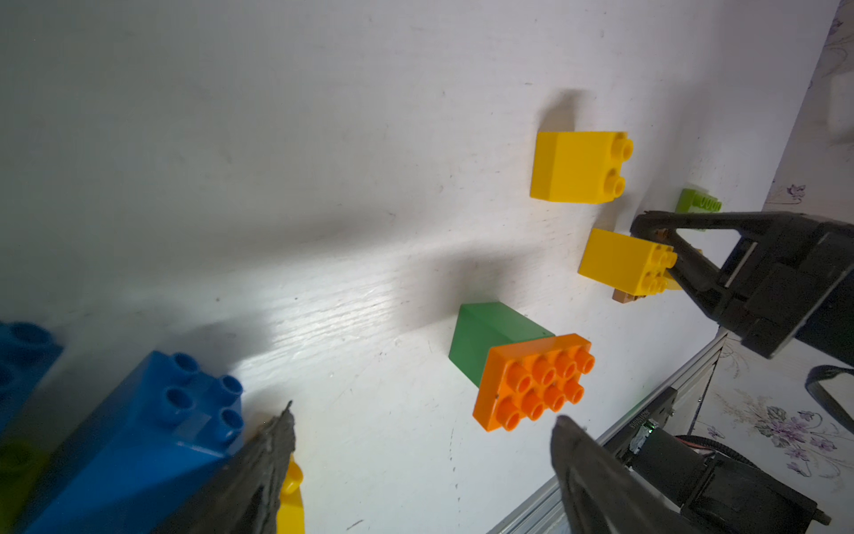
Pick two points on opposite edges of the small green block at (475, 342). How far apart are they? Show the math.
True span: about 4.4 cm
Endpoints: (450, 360), (518, 313)
Apparent span = sqrt((518 - 450)^2 + (360 - 313)^2) = 83 px
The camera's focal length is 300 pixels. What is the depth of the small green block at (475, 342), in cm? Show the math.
Distance from the camera = focal length * true span / apparent span = 300 * 4.4 / 83 = 15.9 cm
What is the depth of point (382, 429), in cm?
15.9
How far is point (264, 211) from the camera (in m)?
0.10
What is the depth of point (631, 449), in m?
0.38
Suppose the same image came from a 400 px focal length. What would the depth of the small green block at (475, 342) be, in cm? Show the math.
Distance from the camera = focal length * true span / apparent span = 400 * 4.4 / 83 = 21.2 cm
